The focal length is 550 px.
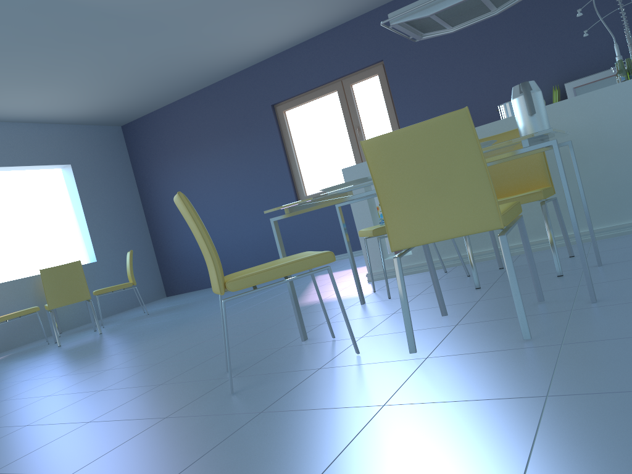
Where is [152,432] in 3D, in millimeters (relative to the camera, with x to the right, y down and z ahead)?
(-490, 586, 1637)

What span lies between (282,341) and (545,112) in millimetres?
1466

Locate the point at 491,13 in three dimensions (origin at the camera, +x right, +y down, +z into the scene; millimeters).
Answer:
(1181, -1501, 3682)

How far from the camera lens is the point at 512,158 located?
96.6 inches

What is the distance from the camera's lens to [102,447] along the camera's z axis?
1.62 metres

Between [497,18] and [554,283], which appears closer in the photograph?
[554,283]

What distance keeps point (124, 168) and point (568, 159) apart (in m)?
6.15

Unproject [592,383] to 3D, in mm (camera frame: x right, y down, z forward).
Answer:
(596, 316, 1179)

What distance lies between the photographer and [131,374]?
266 cm

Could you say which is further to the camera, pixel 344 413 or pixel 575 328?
pixel 575 328

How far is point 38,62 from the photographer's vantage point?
489cm

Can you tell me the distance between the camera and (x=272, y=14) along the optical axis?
17.0 feet

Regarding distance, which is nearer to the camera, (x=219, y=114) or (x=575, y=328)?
(x=575, y=328)

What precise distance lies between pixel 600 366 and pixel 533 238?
81.4 inches

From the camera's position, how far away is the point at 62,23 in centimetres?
430

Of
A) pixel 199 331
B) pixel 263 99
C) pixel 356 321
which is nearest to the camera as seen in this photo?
pixel 356 321

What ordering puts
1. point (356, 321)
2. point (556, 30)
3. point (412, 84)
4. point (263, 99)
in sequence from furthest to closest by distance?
point (263, 99) → point (412, 84) → point (556, 30) → point (356, 321)

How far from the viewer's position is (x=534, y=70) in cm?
508

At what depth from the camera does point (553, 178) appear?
3.11 meters

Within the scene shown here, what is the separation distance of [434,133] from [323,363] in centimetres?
87

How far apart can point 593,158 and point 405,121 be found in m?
2.91

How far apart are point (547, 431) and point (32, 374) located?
3422 mm

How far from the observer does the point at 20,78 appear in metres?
5.14
